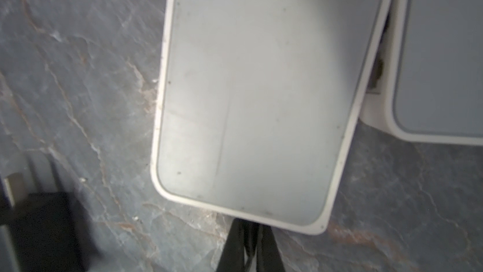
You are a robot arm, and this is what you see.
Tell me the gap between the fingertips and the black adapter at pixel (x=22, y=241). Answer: The Euclidean distance from the gripper fingertips to the black adapter at pixel (x=22, y=241) is 10.0 centimeters.
